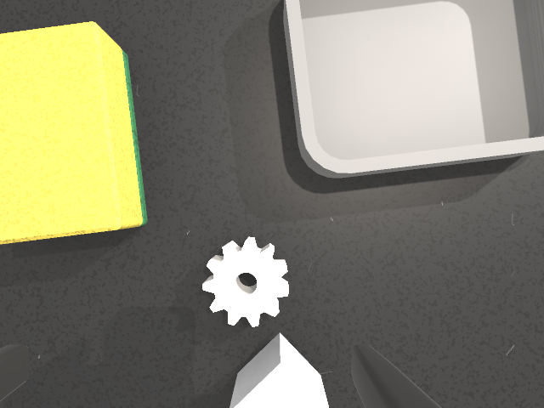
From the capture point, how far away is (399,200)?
0.628 ft

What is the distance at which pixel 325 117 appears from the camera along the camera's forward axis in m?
0.189

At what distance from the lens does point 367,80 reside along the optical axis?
0.189 m

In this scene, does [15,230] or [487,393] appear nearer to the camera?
[15,230]

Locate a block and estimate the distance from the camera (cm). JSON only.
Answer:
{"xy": [279, 380], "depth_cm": 15.5}

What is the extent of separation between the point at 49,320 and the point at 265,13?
0.242 m

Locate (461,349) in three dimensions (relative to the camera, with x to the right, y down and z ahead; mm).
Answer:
(119, 92, 190)

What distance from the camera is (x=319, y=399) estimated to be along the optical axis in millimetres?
159

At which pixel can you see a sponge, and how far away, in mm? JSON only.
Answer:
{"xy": [66, 135], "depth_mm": 160}

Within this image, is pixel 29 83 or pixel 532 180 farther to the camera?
pixel 532 180

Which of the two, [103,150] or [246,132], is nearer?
[103,150]

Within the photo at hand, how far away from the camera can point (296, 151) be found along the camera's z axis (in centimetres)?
19.3

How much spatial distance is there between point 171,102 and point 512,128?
0.215 metres

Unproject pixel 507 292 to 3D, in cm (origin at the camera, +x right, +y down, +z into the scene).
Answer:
(14.8, 5.6, 19.0)

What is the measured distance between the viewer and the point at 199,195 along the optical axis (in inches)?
7.61

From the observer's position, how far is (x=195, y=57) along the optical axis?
7.64 inches

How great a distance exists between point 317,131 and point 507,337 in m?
0.177

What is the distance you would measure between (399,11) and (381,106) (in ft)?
0.200

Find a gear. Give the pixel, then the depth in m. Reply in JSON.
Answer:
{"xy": [240, 293], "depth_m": 0.174}

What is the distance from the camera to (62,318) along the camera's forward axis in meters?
0.194

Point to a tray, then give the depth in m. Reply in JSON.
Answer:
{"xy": [415, 82], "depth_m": 0.189}
